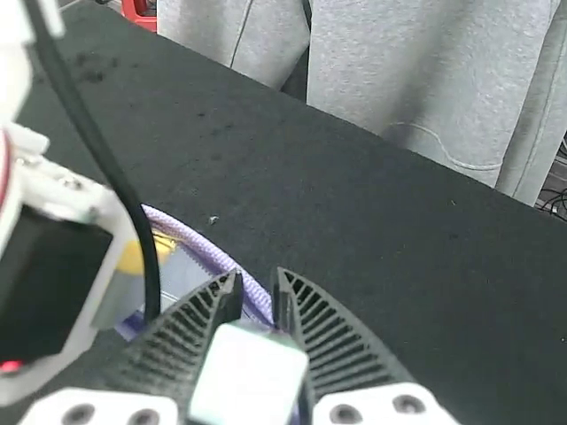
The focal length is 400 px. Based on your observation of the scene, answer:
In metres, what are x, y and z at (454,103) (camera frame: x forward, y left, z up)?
(0.524, -0.229, 0.135)

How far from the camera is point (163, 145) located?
413 mm

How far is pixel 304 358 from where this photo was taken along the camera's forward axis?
3.36 inches

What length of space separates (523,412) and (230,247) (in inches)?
9.95

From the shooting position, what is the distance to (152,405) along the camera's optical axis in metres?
0.073

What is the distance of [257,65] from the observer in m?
0.547

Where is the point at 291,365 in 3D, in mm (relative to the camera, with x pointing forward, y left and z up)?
(84, -3, -33)

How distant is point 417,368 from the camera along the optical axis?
0.302m

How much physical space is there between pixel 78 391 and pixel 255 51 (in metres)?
0.527

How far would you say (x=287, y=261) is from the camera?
1.135ft

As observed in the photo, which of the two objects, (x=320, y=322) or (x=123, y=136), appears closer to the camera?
(x=320, y=322)

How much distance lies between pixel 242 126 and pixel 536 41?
1.164 feet

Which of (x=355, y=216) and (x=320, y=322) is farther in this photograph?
(x=355, y=216)

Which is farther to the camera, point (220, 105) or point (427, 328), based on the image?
point (220, 105)

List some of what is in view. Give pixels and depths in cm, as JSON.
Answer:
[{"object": "pale white-green rectangular block", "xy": [244, 372], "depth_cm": 8.3}]

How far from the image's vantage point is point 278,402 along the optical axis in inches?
3.13

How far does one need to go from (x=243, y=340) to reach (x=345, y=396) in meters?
0.024

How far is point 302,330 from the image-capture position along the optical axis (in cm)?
9.8
